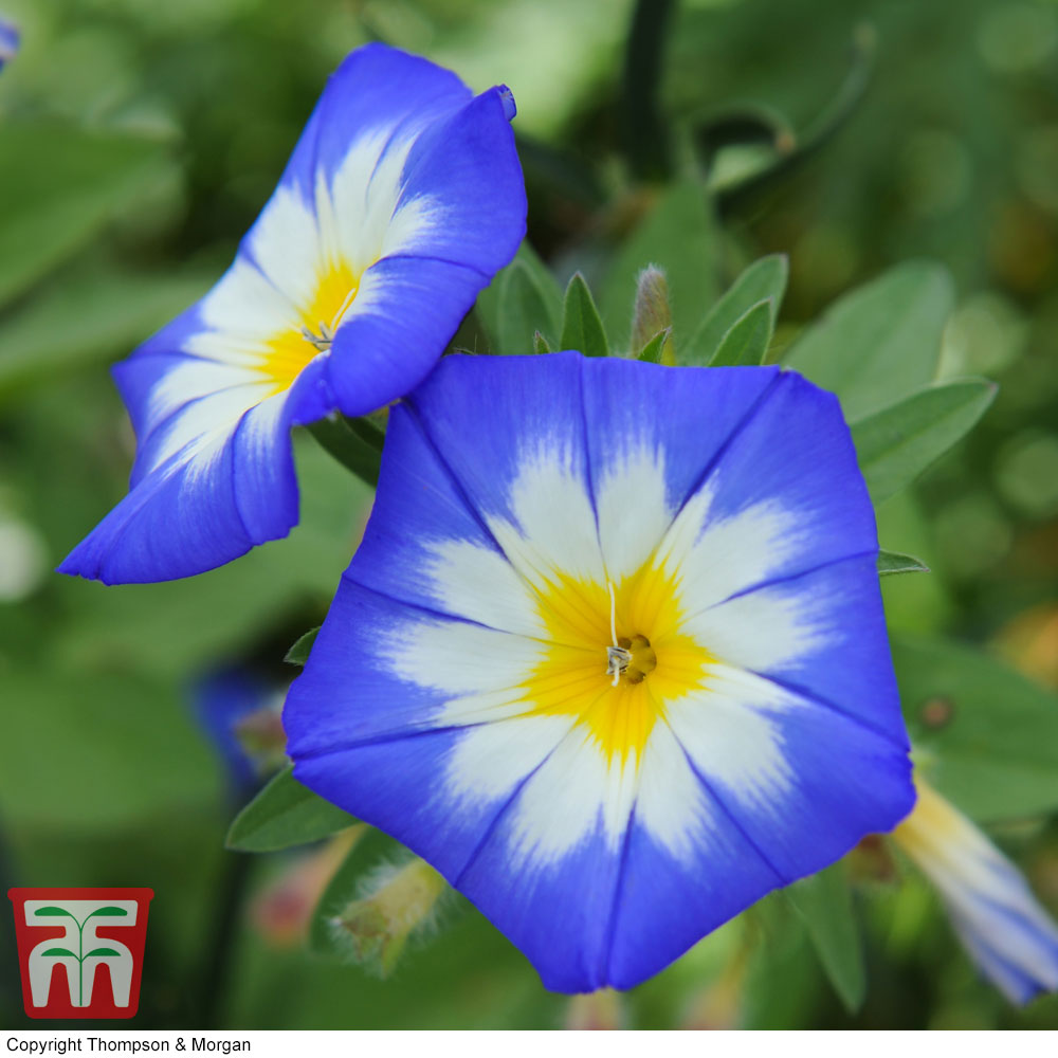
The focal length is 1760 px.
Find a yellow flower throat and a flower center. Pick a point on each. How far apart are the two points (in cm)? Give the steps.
Yellow flower throat: pixel (615, 656), depth ≈ 11.6 cm
Flower center: pixel (310, 327), depth ≈ 12.7 cm
Difference across the image ≈ 3.1 cm
Depth difference = 12.7 − 11.6 = 1.1 cm
Straight-line distance = √(difference across the image² + depth difference²) = √(3.1² + 1.1²) = 3.3 cm
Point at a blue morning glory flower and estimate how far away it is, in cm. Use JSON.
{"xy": [612, 654], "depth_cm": 11.6}
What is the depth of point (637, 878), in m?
0.11
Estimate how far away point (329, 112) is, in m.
0.13
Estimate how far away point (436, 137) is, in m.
0.12
